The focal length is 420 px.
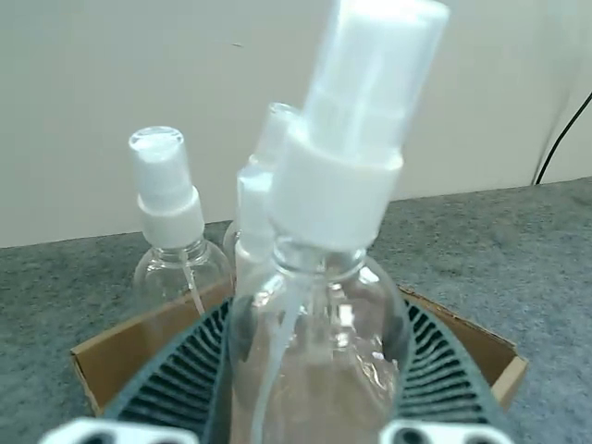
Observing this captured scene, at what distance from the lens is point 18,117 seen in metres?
0.31

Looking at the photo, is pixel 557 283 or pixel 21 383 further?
pixel 557 283

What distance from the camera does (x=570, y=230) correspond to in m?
0.36

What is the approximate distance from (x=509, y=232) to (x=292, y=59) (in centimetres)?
23.4

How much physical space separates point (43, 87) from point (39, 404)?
0.22 m

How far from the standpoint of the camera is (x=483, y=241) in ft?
1.15

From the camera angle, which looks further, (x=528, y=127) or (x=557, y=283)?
(x=528, y=127)

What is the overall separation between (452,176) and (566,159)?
0.13m

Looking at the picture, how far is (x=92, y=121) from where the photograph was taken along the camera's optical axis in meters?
0.32

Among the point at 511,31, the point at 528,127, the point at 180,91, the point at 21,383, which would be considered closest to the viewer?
the point at 21,383

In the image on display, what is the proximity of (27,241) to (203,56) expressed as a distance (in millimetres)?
216

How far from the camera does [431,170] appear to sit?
411mm

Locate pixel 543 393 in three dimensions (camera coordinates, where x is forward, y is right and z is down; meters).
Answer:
(0.219, 0.124, 0.090)

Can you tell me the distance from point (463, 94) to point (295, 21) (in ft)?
0.55

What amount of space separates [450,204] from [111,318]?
1.025 feet

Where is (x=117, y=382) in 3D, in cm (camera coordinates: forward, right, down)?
(20.9, -9.5, 8.0)

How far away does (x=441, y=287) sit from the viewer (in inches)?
11.78

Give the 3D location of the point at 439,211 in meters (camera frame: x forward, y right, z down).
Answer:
(0.400, 0.127, -0.011)

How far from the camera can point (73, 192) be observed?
0.35 meters

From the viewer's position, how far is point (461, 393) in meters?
0.08

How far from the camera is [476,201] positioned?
0.42 m

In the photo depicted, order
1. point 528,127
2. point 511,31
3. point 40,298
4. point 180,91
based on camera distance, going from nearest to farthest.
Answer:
point 40,298, point 180,91, point 511,31, point 528,127

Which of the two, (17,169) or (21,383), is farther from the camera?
(17,169)
